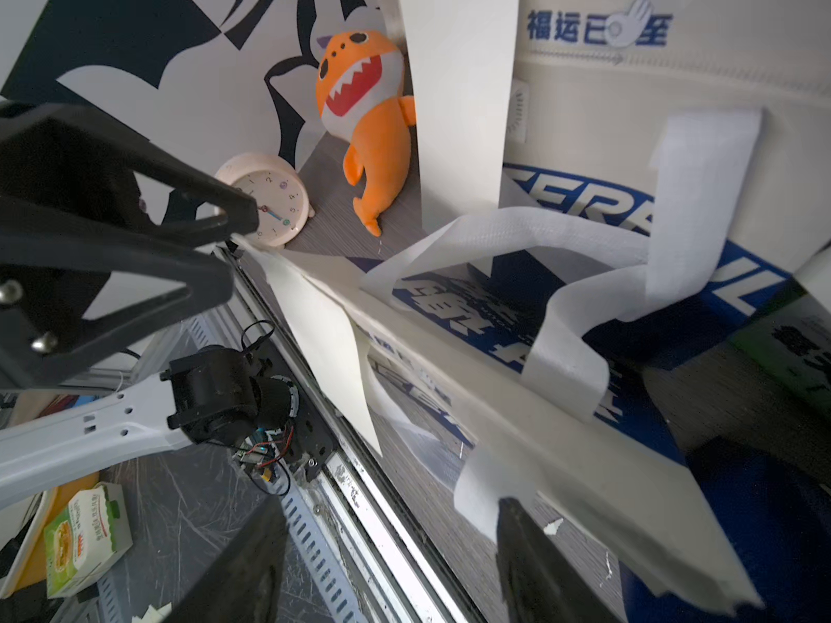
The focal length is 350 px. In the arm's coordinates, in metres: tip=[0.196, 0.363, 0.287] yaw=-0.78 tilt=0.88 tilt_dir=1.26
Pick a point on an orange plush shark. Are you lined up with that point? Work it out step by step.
Orange plush shark: pixel (368, 115)
Where the gripper would land if lowered vertically: (460, 488)
Gap right in the image ≈ -0.150 m
Gap up in the image ≈ 0.356 m
Image right, in the arm's axes = (cos(yaw), sin(yaw)) = (cos(-0.78), sin(-0.78)) = (0.711, -0.703)
Image up, in the arm's axes = (-sin(yaw), cos(yaw)) = (0.703, 0.711)
Move = gap right × image right + gap up × image up = -0.150 × (0.711, -0.703) + 0.356 × (0.703, 0.711) = (0.144, 0.359) m
Goal = tip + move = (0.196, 0.363) + (0.144, 0.359) = (0.340, 0.722) m
Distance to move = √(0.144² + 0.359²) = 0.387 m
Lined up (within 0.02 m)? 0.387 ≥ 0.02, so no
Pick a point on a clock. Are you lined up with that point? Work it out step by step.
Clock: pixel (260, 174)
Where the gripper would land if lowered vertically: (460, 488)
Gap right in the image ≈ -0.288 m
Gap up in the image ≈ 0.306 m
Image right, in the arm's axes = (cos(yaw), sin(yaw)) = (cos(-0.78), sin(-0.78)) = (0.711, -0.703)
Image up, in the arm's axes = (-sin(yaw), cos(yaw)) = (0.703, 0.711)
Move = gap right × image right + gap up × image up = -0.288 × (0.711, -0.703) + 0.306 × (0.703, 0.711) = (0.010, 0.420) m
Goal = tip + move = (0.196, 0.363) + (0.010, 0.420) = (0.206, 0.783) m
Distance to move = √(0.010² + 0.420²) = 0.420 m
Lined up (within 0.02 m)? 0.420 ≥ 0.02, so no
